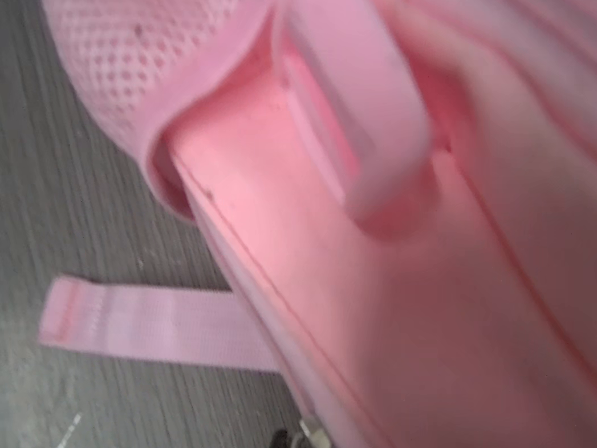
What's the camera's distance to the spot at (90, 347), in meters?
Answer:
0.159
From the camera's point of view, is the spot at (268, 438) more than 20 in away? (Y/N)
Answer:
N
